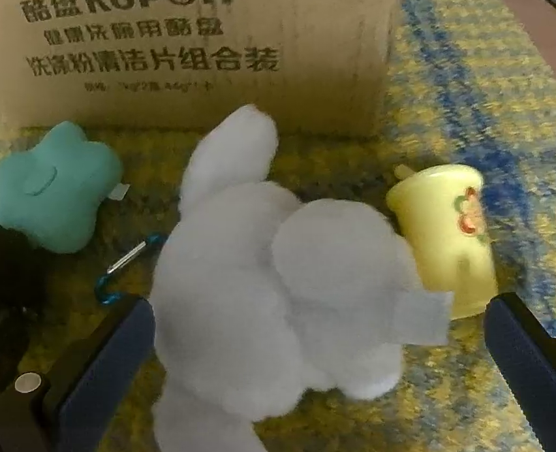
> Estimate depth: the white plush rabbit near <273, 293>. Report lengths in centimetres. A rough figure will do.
The depth is 11 cm.
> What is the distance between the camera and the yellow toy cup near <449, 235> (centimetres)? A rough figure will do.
14 cm from the camera.
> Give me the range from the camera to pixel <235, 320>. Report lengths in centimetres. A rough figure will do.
11 cm or so.
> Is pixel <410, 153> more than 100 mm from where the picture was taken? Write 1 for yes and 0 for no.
1
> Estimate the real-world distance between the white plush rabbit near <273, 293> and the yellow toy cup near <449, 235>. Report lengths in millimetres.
Close to 70 mm.
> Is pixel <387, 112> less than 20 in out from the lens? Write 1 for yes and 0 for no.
1
